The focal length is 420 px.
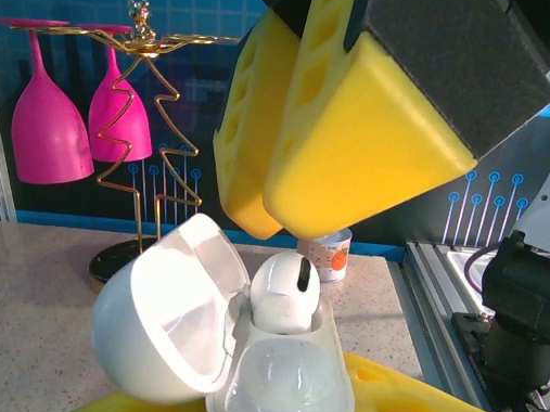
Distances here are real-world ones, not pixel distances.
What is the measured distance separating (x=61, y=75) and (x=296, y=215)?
0.713m

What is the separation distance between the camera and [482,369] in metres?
0.425

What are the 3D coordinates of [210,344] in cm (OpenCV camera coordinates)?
(-1.0, 2.1, 6.3)

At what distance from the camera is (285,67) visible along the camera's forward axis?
0.124 metres

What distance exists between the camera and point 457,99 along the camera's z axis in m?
0.082

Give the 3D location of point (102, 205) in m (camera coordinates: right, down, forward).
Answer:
(-0.309, -0.001, 0.754)

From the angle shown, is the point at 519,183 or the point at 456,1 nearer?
the point at 456,1

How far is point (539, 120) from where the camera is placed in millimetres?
641

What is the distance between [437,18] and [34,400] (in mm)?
428

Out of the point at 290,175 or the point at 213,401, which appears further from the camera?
the point at 290,175

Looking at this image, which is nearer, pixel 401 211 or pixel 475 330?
pixel 475 330

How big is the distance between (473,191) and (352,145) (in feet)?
2.230

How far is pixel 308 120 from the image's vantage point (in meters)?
0.082

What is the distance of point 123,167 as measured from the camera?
0.722m

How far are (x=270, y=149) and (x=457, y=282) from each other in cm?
57.2

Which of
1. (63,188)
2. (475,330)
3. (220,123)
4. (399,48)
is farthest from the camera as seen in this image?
(63,188)

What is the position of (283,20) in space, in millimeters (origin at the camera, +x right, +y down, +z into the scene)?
(3, -54, 126)

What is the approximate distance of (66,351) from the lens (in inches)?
16.62

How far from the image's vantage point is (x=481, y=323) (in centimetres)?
50.0

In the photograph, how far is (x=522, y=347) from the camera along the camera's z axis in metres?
0.388

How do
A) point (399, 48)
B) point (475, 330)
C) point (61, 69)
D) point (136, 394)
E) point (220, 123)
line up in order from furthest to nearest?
point (61, 69), point (475, 330), point (220, 123), point (399, 48), point (136, 394)

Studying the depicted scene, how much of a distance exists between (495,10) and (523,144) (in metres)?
0.661

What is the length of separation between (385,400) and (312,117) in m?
0.052
